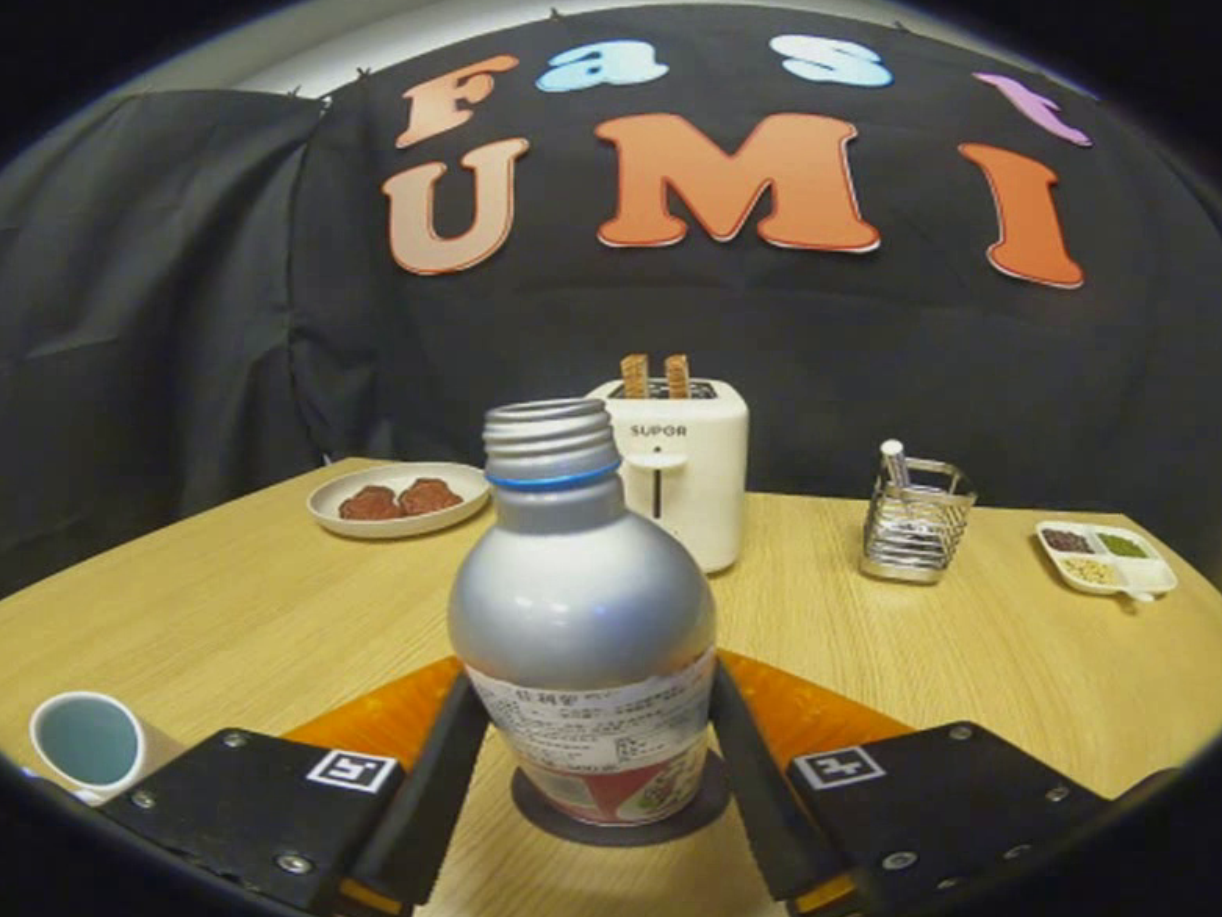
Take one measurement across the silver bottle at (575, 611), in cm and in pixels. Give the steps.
Physical size ≈ 5.9 cm
Opposite edges: (449, 611), (714, 611)
Size in the image = 714 - 449 = 265 px
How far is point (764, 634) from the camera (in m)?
0.329
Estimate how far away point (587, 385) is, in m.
0.782
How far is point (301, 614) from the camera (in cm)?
35.6
